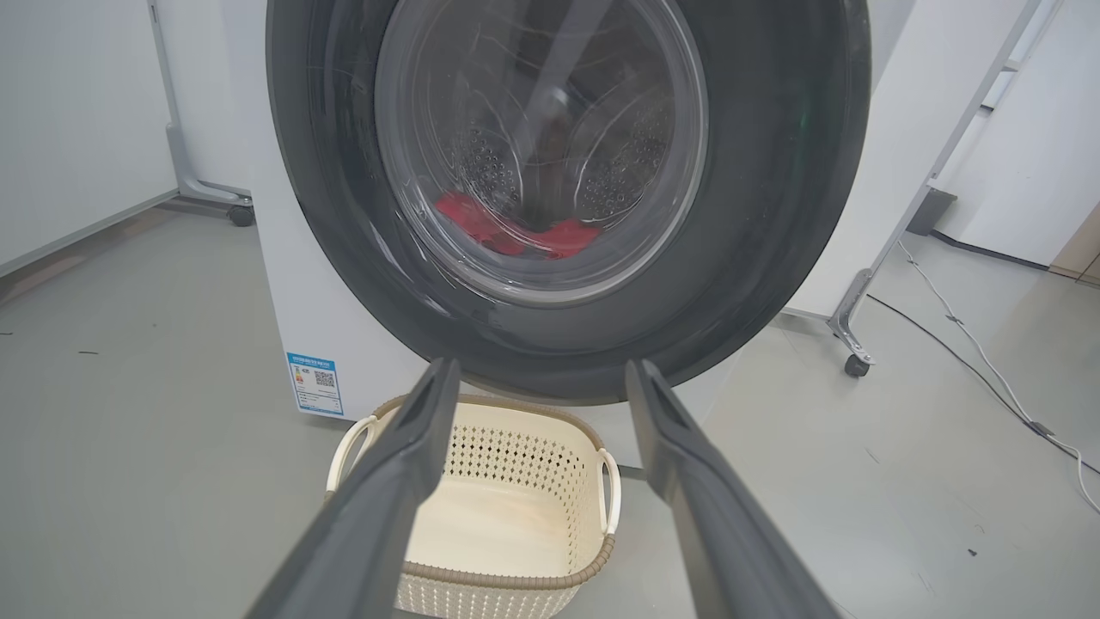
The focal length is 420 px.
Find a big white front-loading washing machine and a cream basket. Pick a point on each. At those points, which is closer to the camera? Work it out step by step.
Big white front-loading washing machine: pixel (555, 168), depth: about 39.5 cm
Cream basket: pixel (513, 525), depth: about 46.7 cm
Compare the depths: 39.5 < 46.7
Closer: big white front-loading washing machine
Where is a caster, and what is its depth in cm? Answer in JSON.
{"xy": [857, 368], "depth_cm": 95.1}
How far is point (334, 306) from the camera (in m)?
0.43
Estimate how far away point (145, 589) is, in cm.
34.7
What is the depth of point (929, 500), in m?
0.69
